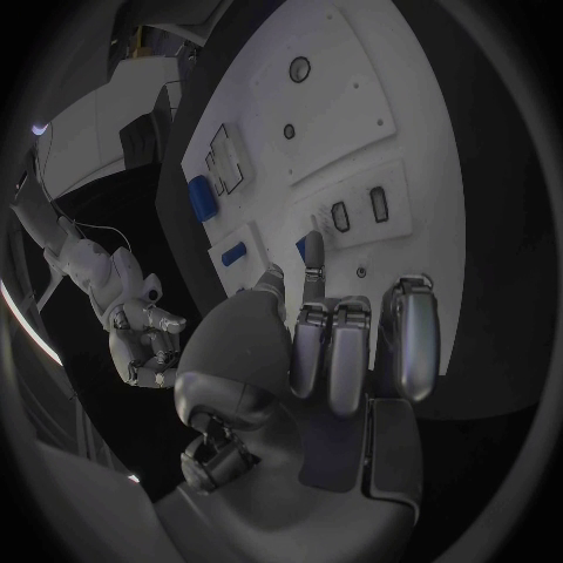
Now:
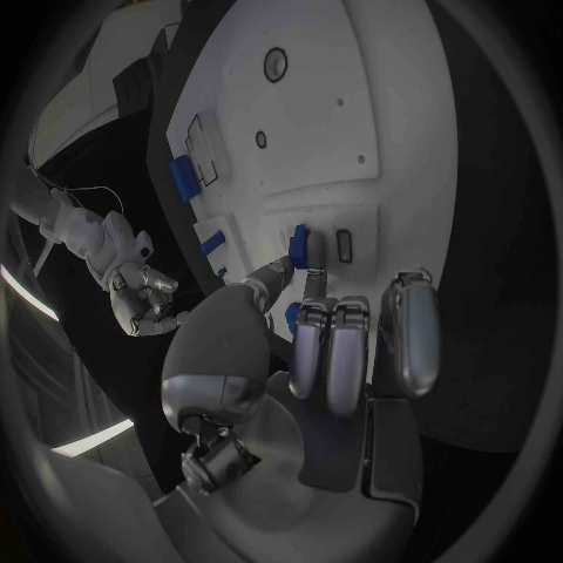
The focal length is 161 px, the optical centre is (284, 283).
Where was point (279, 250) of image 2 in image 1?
hidden
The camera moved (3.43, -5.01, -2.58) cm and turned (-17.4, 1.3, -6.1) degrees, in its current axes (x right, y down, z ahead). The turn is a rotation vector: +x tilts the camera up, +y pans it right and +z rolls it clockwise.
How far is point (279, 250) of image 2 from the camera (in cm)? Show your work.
Match in image 1: hidden, so can't triangulate
Estimated depth ≈ 16.7 cm
